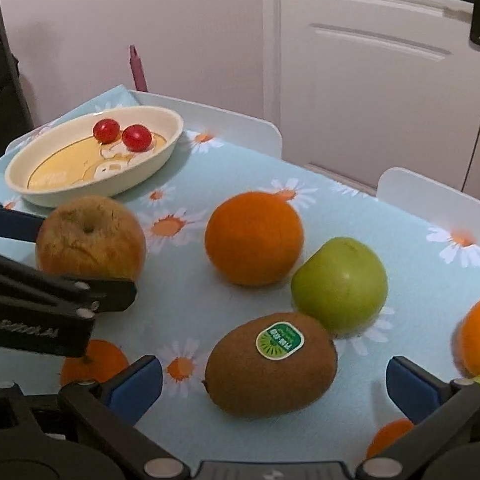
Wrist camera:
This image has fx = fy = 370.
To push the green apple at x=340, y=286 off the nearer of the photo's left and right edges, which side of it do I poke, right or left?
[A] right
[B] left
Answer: B
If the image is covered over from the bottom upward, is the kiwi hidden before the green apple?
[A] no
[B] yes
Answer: B
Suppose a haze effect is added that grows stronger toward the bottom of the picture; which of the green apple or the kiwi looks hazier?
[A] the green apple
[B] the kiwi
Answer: B
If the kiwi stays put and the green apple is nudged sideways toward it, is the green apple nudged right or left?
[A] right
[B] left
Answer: B
